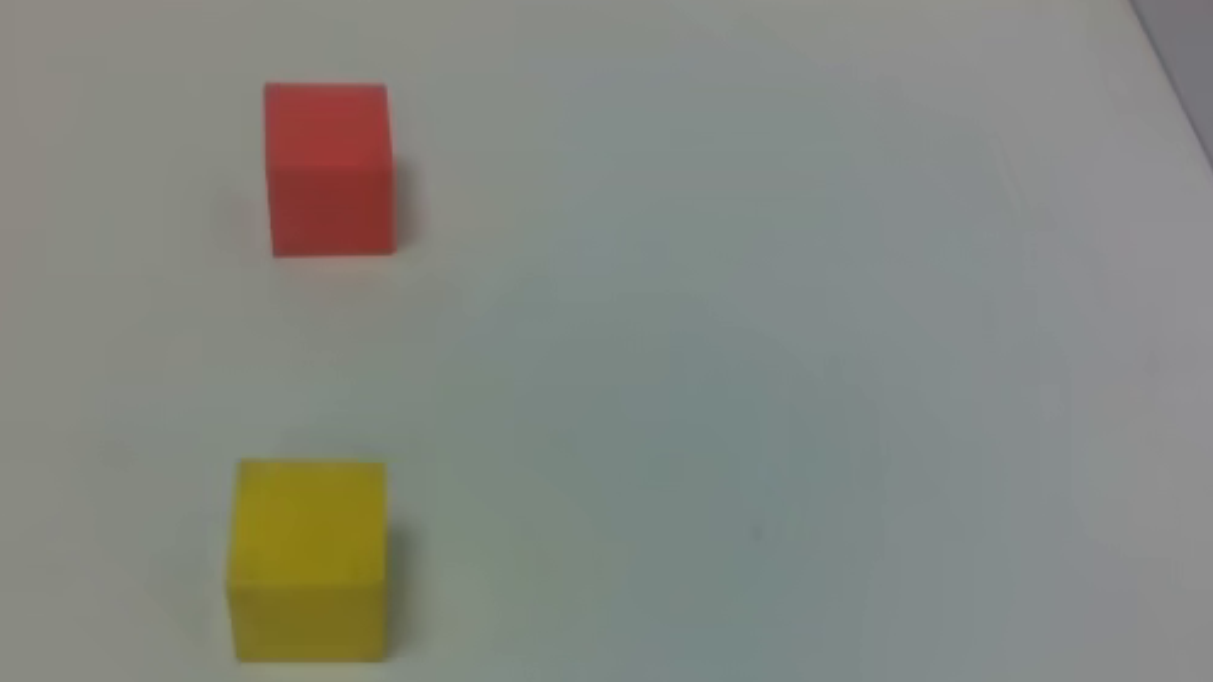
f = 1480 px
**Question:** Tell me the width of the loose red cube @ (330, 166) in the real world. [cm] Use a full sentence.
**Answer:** From the image, the width of the loose red cube @ (330, 166) is estimated at 4.1cm.

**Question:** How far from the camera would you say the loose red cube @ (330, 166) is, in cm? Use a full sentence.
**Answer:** The loose red cube @ (330, 166) appears at a camera distance of 47.6cm.

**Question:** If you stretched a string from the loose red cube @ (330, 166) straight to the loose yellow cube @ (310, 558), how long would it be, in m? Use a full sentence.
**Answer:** A string stretched from the loose red cube @ (330, 166) to the loose yellow cube @ (310, 558) would measure 0.153m.

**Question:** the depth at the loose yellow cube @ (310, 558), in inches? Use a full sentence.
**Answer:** The z-distance from the camera to the loose yellow cube @ (310, 558) is 15.1in.

